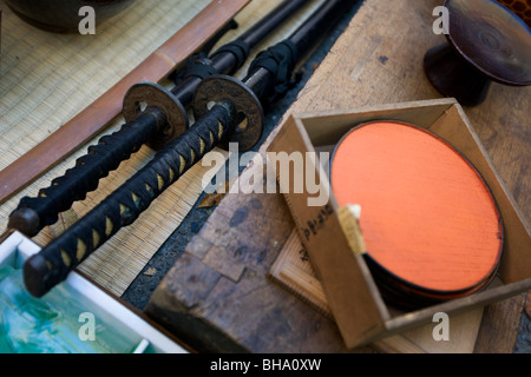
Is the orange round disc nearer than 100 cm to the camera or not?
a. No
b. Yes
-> b
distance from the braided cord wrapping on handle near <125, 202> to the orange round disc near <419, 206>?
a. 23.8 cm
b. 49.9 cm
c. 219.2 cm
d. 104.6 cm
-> a
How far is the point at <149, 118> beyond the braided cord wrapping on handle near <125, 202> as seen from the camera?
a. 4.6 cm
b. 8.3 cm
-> b
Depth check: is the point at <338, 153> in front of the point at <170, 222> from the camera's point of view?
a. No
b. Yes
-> b
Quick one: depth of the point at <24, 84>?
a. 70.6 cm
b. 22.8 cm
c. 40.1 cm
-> a
